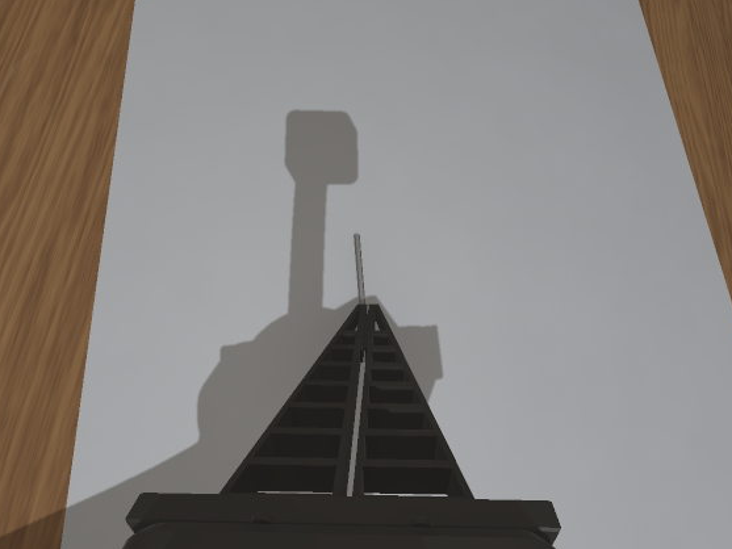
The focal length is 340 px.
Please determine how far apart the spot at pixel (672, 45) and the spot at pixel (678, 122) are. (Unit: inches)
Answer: 2.8 in
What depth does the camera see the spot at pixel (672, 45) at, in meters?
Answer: 0.236 m
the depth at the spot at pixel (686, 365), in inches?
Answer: 7.1 in
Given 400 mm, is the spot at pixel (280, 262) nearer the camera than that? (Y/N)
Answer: Y
